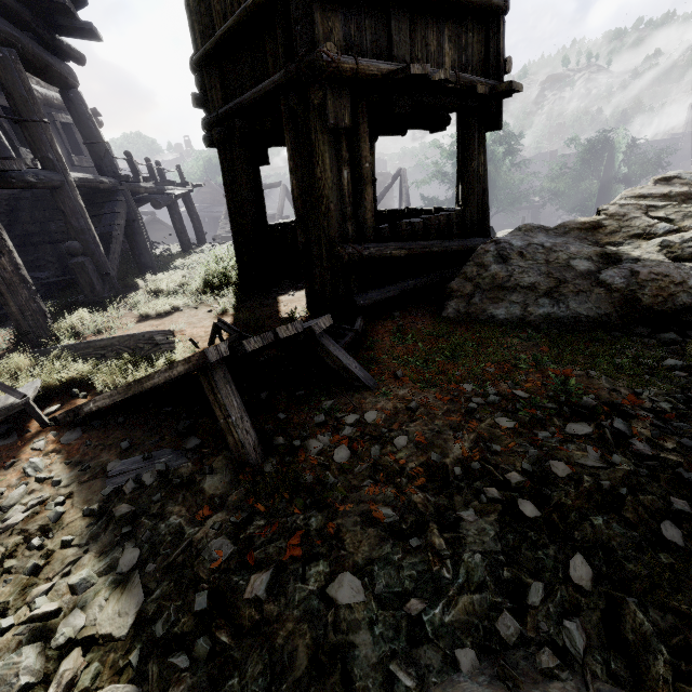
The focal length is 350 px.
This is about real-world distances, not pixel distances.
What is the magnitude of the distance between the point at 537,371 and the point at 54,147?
8537 mm

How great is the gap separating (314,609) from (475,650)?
73 centimetres

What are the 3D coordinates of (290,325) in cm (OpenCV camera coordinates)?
(-46, -17, 289)

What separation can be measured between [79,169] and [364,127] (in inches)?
454

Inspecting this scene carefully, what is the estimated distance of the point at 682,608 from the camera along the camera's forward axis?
4.76 feet

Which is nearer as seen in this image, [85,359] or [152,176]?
[85,359]

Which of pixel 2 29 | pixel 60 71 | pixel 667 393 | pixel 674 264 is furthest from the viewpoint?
pixel 60 71

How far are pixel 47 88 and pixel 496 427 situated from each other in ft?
49.5

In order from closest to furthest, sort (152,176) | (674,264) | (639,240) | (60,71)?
(674,264) → (639,240) → (60,71) → (152,176)

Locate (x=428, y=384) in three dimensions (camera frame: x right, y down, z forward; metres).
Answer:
(0.73, 0.34, 3.07)

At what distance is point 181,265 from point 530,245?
9520 mm

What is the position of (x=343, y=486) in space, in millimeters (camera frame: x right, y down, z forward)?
(-17, 890, 2199)

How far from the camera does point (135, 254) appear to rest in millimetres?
9094

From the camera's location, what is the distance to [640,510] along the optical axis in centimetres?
183

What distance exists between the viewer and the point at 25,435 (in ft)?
9.93

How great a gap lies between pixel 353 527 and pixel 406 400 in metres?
1.22

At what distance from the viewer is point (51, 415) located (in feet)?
10.8

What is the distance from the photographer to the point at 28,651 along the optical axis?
64.9 inches

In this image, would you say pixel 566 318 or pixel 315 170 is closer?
pixel 566 318

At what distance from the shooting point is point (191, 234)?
4459 centimetres

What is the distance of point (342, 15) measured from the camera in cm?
378

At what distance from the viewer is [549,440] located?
7.66 feet

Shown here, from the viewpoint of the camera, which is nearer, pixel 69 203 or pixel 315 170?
pixel 315 170
